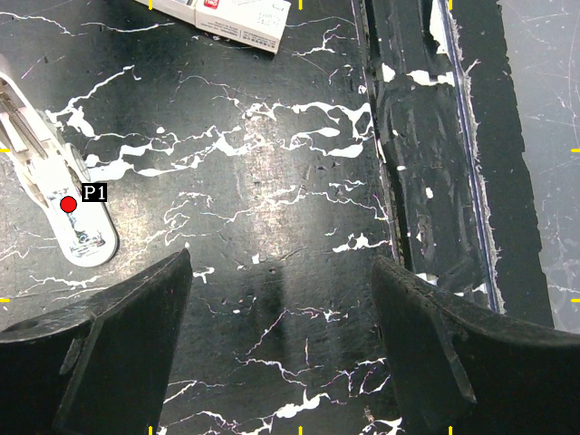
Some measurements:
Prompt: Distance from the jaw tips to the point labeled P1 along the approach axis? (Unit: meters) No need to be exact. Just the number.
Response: 0.04

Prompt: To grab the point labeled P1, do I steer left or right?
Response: left

